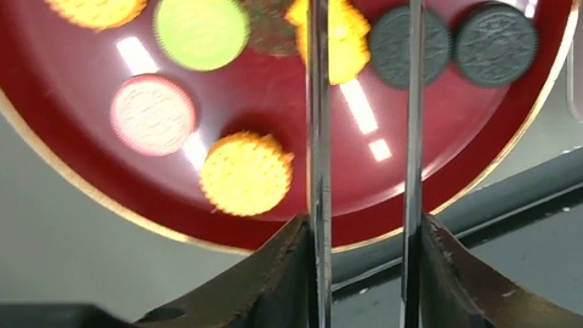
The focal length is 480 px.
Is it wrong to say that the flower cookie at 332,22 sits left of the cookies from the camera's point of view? Yes
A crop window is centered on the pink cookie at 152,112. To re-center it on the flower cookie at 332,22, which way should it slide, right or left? Right
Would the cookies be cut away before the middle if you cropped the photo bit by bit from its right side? No
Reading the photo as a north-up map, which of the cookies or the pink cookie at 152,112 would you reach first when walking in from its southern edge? The pink cookie
